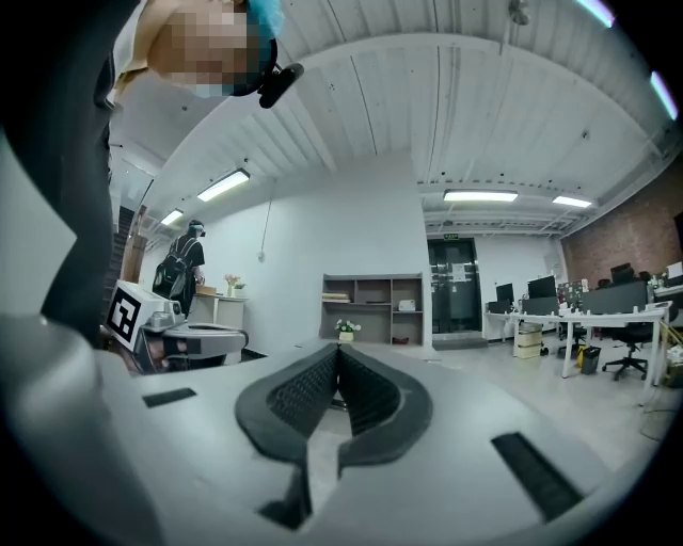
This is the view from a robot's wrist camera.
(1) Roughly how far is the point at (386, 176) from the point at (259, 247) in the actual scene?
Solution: 1.90 m.
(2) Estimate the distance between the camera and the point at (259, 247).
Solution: 2.12 m.
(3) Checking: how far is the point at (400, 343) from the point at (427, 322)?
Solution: 0.30 m.
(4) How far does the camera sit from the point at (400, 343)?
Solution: 1.26 m.
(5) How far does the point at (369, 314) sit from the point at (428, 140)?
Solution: 2.23 m.
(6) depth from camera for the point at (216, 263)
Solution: 2.39 m.
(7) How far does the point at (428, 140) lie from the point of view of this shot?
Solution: 1.59 m.
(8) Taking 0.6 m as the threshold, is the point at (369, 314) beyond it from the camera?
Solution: Yes.
